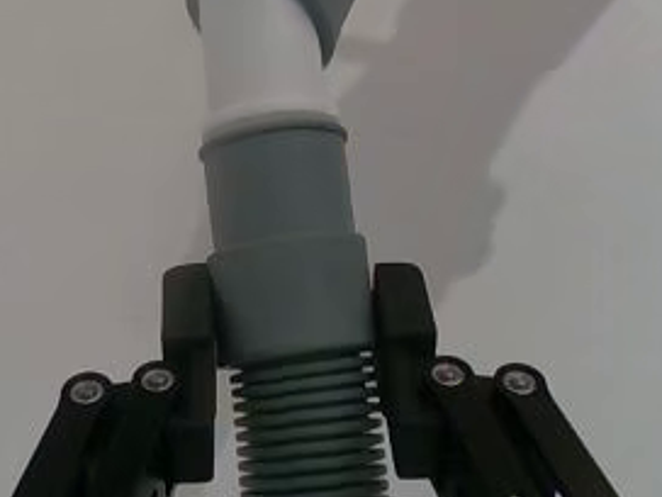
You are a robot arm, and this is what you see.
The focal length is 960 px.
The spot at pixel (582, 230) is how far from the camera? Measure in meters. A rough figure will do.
approximately 0.29 meters

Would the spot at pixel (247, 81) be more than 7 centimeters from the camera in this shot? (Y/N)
Y

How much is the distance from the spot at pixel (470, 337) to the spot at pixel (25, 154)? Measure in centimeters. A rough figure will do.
approximately 17 centimeters

